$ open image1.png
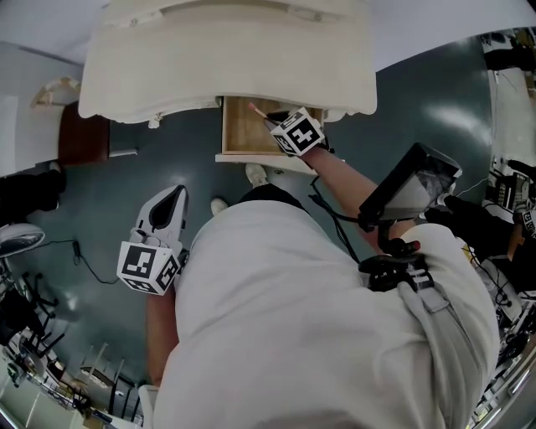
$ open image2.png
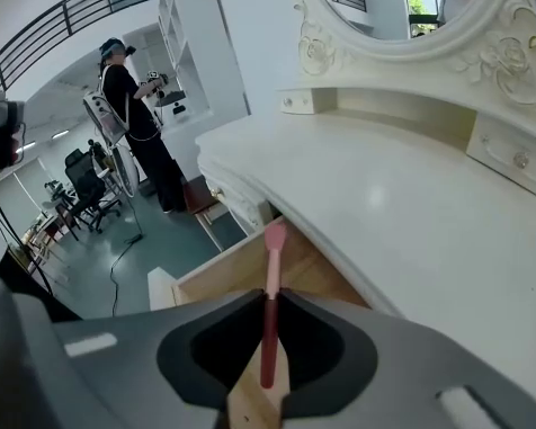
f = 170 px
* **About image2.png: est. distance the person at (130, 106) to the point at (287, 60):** 123.0cm.
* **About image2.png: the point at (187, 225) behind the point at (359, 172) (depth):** 126.3cm.
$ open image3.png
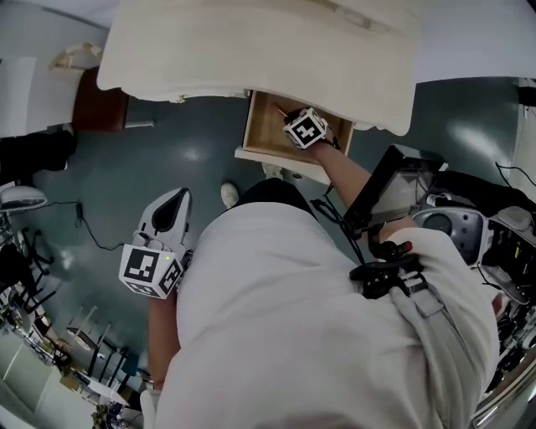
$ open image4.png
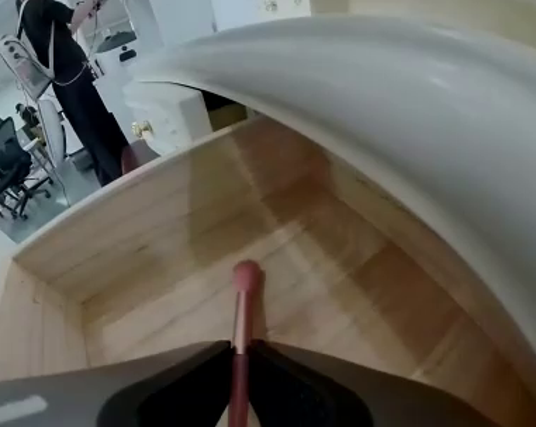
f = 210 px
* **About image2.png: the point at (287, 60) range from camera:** 53.1cm.
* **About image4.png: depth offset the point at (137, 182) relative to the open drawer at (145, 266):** -3.2cm.
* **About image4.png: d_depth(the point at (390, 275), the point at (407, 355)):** 4.3cm.
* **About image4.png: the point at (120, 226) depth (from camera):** 14.0cm.
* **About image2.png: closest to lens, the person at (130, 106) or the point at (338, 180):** The point at (338, 180).
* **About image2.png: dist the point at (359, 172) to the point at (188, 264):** 126.5cm.
